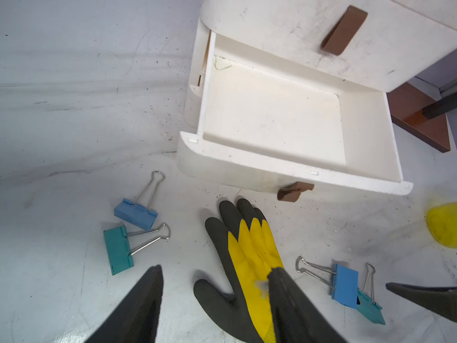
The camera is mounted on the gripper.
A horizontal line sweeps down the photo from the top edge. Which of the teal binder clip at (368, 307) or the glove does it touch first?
The glove
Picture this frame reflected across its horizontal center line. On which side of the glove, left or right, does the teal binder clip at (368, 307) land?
Right
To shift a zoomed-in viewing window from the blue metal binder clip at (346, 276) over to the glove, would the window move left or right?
Left
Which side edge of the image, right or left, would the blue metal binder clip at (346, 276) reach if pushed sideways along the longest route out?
Left
